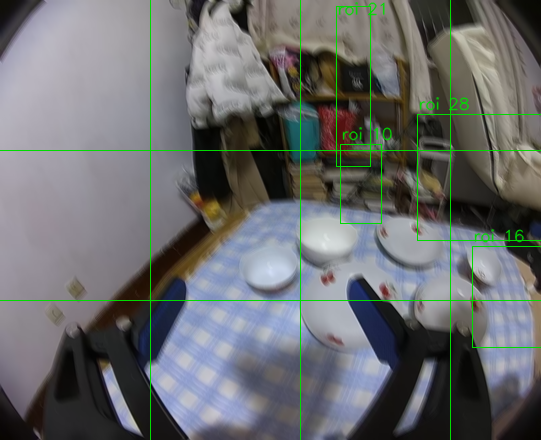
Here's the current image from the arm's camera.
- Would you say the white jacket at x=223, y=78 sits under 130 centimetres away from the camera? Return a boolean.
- true
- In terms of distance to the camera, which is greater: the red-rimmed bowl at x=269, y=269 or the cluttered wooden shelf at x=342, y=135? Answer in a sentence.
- Of the red-rimmed bowl at x=269, y=269 and the cluttered wooden shelf at x=342, y=135, the camera is farther from the cluttered wooden shelf.
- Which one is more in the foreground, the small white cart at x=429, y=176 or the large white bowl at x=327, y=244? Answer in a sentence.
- Comparing the small white cart at x=429, y=176 and the large white bowl at x=327, y=244, the smaller distance from the camera belongs to the large white bowl.
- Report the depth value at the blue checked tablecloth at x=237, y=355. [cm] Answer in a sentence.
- The blue checked tablecloth at x=237, y=355 has a depth from the camera of 29.4 centimetres.
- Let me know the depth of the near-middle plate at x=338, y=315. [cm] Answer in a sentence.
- The camera is separated from the near-middle plate at x=338, y=315 by 33.1 centimetres.
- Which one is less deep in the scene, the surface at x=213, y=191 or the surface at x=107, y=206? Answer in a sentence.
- Of the surface at x=107, y=206 and the surface at x=213, y=191, the one nearer the lens is the surface at x=107, y=206.
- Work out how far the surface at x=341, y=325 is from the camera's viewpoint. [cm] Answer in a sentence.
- From the look of it, the surface at x=341, y=325 is 31.2 centimetres from the camera.
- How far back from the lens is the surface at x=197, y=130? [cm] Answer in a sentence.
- Relative to the camera, the surface at x=197, y=130 sits at a depth of 100.1 centimetres.
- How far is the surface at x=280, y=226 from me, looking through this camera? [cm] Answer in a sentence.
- The surface at x=280, y=226 has a depth from the camera of 57.5 centimetres.
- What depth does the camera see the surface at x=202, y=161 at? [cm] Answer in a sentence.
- The surface at x=202, y=161 is at a depth of 107.7 centimetres.
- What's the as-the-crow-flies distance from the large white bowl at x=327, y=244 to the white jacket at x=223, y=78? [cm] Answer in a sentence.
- In the real scene, the large white bowl at x=327, y=244 and the white jacket at x=223, y=78 are separated by 74.9 centimetres, point to point.
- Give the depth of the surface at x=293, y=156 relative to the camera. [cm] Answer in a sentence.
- The camera depth at the surface at x=293, y=156 is 111.2 centimetres.
